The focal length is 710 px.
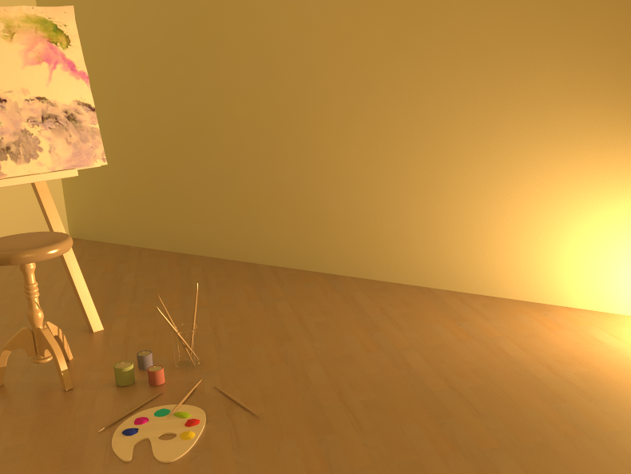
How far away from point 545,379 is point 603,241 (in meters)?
0.84

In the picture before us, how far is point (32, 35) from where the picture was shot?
302cm

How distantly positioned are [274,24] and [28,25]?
127 centimetres

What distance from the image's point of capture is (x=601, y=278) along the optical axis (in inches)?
123

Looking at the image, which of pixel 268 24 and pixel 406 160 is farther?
pixel 268 24

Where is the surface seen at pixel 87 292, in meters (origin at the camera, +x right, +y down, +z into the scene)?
(-1.04, 0.25, 3.17)

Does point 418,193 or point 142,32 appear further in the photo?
point 142,32

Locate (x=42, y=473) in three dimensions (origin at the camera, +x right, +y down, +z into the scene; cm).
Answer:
(-81, 70, 204)

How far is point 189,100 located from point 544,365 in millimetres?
2574

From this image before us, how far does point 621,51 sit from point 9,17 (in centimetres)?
252

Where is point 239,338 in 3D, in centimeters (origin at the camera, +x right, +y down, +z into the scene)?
(-33, 44, 303)

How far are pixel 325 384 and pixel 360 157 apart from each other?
1.45 metres

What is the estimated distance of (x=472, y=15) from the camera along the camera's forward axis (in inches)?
125

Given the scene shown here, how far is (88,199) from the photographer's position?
494 cm

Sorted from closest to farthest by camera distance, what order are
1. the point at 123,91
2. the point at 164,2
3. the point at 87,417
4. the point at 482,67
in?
the point at 87,417, the point at 482,67, the point at 164,2, the point at 123,91

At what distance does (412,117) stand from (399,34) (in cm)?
39

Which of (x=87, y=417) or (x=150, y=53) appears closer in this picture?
(x=87, y=417)

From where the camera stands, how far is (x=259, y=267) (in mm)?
4108

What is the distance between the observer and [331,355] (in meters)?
2.81

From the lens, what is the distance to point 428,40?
3308 millimetres

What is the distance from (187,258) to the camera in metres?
4.39

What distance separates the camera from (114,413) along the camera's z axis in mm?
2399

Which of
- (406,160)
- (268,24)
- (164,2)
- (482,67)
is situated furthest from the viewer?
(164,2)
